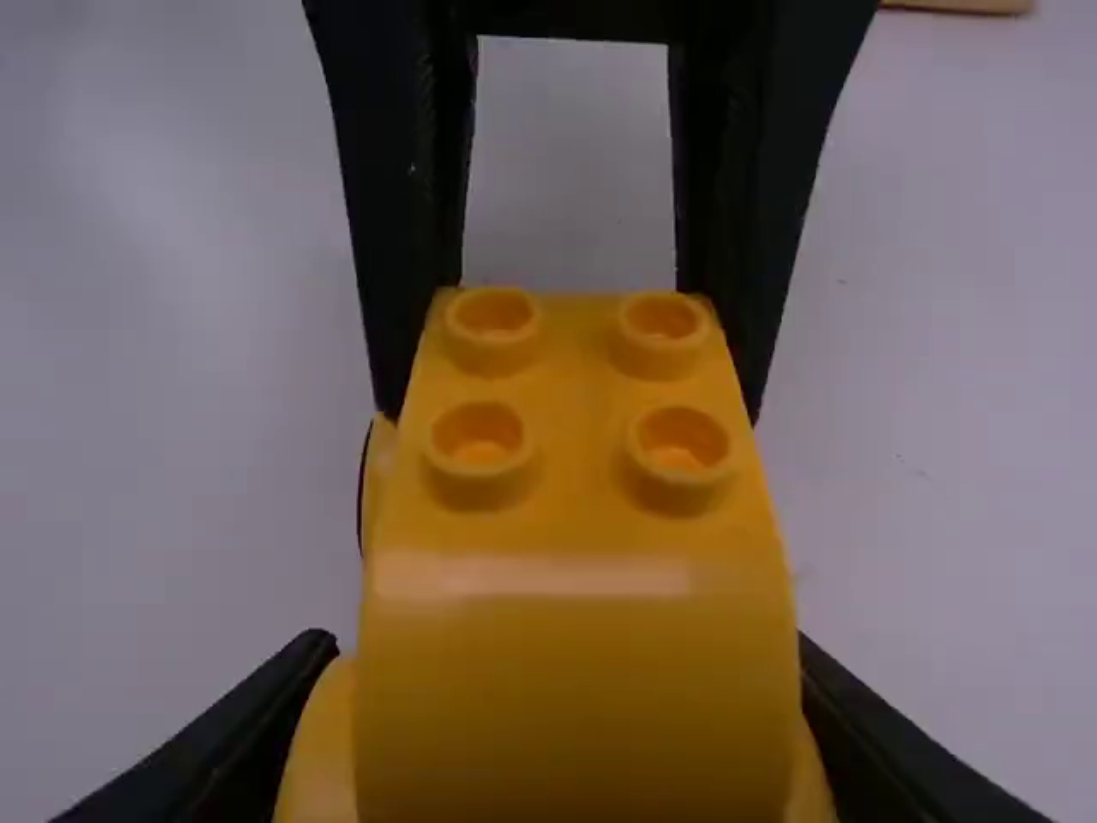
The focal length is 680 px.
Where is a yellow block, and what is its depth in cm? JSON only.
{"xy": [576, 630], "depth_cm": 5.7}
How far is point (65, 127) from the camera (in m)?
0.218
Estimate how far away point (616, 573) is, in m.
0.061
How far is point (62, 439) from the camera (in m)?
0.133
